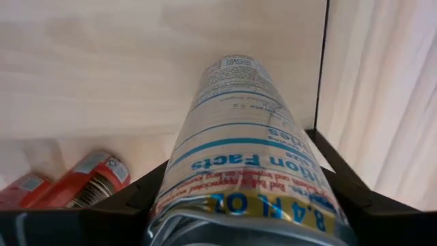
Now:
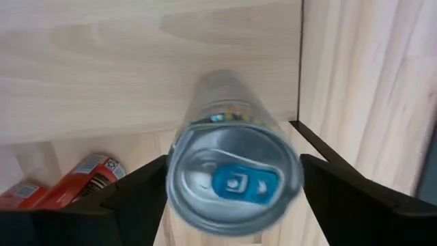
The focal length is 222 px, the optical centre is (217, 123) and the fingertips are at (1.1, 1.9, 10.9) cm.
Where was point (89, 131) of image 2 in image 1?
[88, 131]
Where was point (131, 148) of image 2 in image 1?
[134, 148]
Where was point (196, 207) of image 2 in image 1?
out of view
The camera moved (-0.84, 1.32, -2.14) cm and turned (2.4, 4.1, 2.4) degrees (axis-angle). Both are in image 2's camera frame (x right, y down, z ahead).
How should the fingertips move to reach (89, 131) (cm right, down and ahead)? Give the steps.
Same point in image 1: (88, 131)
Lens distortion: small
Without the rotation = (88, 131) rotated by (-2.4, -4.1, -2.4) degrees = (66, 147)
Shift in x = 66 - 89 = -23 px
Pixels from centre = 66 - 217 = -151 px
Depth = (focal length * move right - pixels from centre * move ahead) / shift = (222 * (-0.84) - (-151) * (-2.14)) / (-23) = (-186.48 - 323.14) / (-23) = -509.62 / (-23) = 22.2 cm
Right of the camera = (x - centre x) * depth / focal length = (89 - 217) * 22.2 / 222 = -12.8 cm
Down from the camera = (y - centre y) * depth / focal length = (131 - 123) * 22.2 / 222 = 0.8 cm
Offset = (right, down, depth) - fingertips = (-12.8, 0.8, 22.2) - (1.1, 1.9, 10.9) = (-13.9, -1.1, 11.3) cm
Between the fingers? no
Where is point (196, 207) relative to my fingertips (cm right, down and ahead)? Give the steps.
Same point in image 1: out of view, so can't triangulate
Depth ≈ 9.2 cm
Right of the camera = (x - centre x) * depth / focal length = (196 - 217) * 9.2 / 222 = -0.9 cm
Down from the camera = (y - centre y) * depth / focal length = (207 - 123) * 9.2 / 222 = 3.5 cm
Offset = (right, down, depth) - fingertips = (-0.9, 3.5, 9.2) - (1.1, 1.9, 10.9) = (-2.0, 1.6, -1.7) cm
Between the fingers? yes
